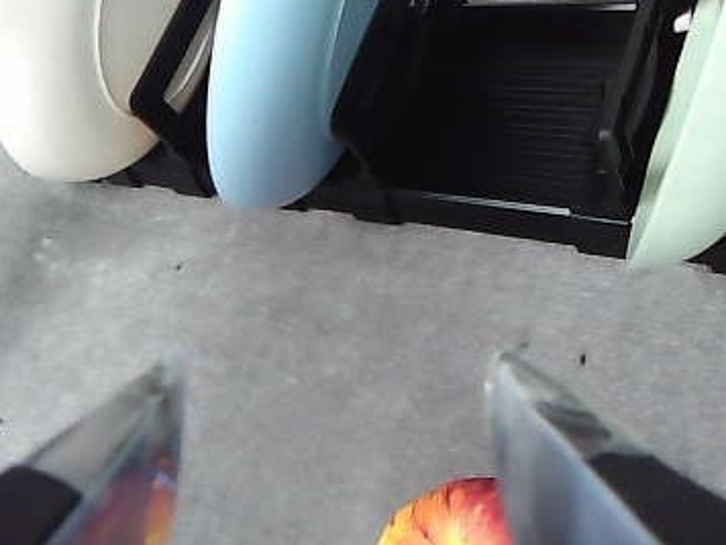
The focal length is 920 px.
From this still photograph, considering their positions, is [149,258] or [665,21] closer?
[665,21]

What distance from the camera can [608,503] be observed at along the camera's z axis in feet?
0.305

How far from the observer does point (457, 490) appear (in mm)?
289

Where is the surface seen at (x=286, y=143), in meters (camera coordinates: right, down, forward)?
(-0.028, -0.047, 0.332)

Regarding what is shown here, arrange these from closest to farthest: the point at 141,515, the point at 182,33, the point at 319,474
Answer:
the point at 141,515
the point at 319,474
the point at 182,33

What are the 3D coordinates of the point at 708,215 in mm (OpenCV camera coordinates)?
(92, -15, 249)

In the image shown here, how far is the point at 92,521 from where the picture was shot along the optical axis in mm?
89

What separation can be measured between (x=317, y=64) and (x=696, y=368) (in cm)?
17.2

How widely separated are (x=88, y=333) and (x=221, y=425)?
10.6 centimetres

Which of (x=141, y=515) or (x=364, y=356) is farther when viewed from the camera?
(x=364, y=356)

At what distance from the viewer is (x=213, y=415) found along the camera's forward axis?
1.371 ft

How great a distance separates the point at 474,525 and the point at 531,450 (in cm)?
17.9

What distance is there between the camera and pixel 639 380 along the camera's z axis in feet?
1.122

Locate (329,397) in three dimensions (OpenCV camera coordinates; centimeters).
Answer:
(-1.4, 5.3, 39.6)

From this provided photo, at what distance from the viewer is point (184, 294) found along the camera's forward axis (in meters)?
0.458

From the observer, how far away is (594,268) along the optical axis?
1.209 feet

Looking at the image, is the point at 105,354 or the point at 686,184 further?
the point at 105,354

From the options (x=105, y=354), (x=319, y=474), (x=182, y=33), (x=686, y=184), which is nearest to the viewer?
(x=686, y=184)

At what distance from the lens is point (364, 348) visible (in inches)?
15.74

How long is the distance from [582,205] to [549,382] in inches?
2.74

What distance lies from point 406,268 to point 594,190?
0.295 feet

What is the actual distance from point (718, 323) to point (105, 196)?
33.5 centimetres

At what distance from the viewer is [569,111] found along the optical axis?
0.399m
